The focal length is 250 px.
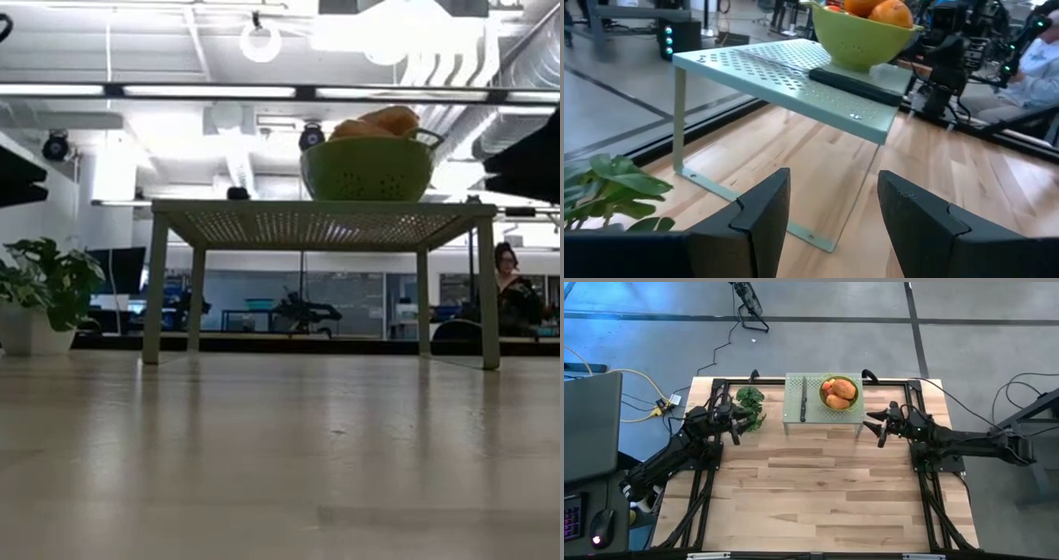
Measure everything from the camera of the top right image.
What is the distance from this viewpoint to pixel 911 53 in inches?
19.21

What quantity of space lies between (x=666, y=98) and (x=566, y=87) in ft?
2.602

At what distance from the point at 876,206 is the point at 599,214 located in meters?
0.302

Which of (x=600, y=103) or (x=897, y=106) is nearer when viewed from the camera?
(x=897, y=106)

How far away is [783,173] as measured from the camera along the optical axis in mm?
100

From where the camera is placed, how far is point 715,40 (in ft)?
12.688

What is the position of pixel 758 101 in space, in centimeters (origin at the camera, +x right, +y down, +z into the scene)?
(-11.1, -7.9, 53.5)

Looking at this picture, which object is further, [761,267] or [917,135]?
[917,135]

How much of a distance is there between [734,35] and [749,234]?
15.397 feet

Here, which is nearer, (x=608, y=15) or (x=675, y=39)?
(x=608, y=15)

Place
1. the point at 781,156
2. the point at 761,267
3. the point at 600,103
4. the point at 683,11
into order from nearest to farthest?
the point at 761,267 < the point at 781,156 < the point at 600,103 < the point at 683,11

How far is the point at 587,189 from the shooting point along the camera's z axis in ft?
0.445

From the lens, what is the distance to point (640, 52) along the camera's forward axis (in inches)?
131.96

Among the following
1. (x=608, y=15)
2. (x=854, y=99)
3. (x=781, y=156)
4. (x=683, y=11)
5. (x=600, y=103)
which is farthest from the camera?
(x=683, y=11)

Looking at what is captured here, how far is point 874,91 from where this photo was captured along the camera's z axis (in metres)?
0.265

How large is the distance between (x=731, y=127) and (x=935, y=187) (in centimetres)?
36.7

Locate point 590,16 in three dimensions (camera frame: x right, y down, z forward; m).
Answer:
(-2.255, -1.257, 2.592)

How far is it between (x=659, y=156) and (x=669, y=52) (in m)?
3.441

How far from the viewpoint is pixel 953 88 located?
66.4cm

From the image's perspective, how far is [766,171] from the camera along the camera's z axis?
36.5cm

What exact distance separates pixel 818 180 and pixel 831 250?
11.8 centimetres

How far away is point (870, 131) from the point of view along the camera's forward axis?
20.1cm

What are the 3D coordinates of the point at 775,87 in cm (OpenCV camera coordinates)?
(-3.3, -4.7, 23.3)
